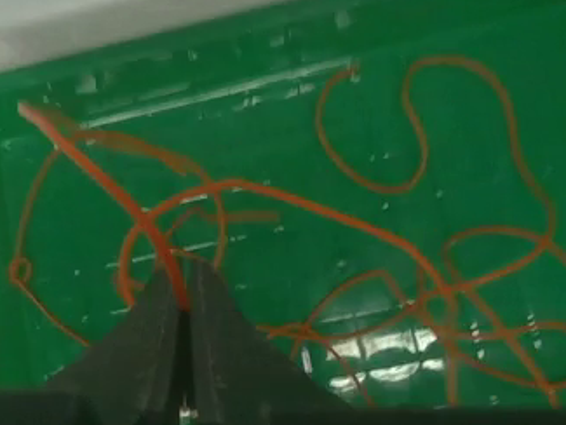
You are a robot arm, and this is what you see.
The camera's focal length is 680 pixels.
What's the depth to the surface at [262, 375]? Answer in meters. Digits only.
0.086
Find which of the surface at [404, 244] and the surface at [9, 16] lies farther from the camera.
surface at [404, 244]
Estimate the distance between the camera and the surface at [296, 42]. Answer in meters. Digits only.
0.343
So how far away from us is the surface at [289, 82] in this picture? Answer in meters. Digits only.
0.371
